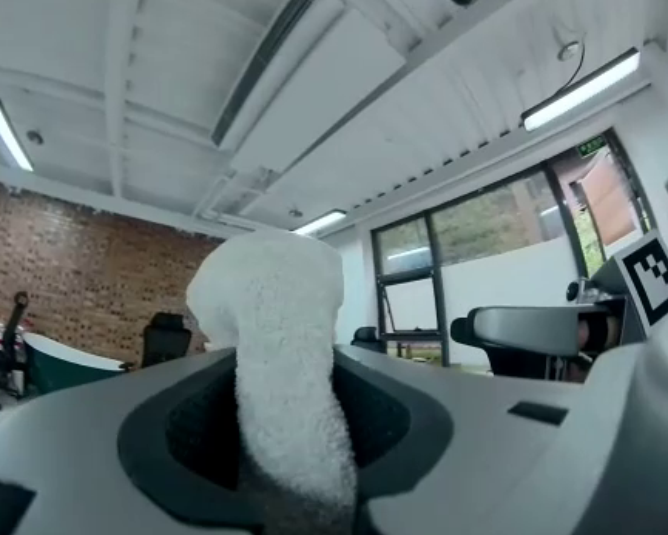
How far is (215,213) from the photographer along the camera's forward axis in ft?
9.800

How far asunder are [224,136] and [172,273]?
2.359 meters

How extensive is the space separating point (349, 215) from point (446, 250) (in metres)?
1.631

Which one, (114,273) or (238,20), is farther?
(114,273)

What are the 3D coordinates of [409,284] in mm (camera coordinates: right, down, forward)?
(1134, 266, 3548)

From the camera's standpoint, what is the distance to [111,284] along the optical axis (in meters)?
2.279

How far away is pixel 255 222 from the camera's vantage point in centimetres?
352.5

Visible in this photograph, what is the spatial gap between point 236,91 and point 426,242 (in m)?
3.097

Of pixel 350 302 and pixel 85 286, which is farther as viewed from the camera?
pixel 350 302

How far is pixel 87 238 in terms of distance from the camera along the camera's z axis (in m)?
2.047

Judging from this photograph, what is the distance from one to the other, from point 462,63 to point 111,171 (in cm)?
375.2

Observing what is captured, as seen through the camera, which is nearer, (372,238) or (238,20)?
(238,20)

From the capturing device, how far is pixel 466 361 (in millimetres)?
2820

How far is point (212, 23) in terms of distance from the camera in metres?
0.844

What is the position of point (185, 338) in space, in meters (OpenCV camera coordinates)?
(-1.491, 0.796, 2.101)

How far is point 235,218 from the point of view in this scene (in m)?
3.253

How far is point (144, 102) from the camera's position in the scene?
127.6 centimetres
